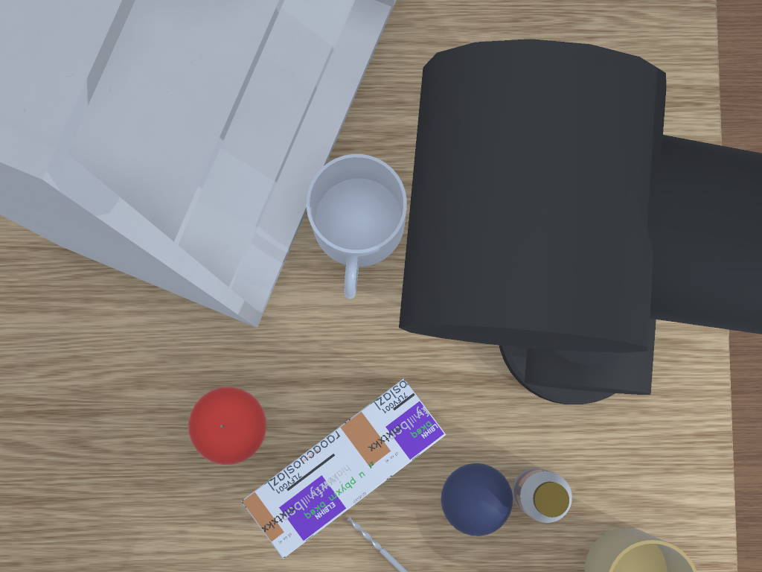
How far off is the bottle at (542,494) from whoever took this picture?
104.5 centimeters

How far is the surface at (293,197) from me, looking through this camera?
117.0 centimeters

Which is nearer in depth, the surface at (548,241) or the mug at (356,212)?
the surface at (548,241)

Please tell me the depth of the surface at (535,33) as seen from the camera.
120.1 centimeters

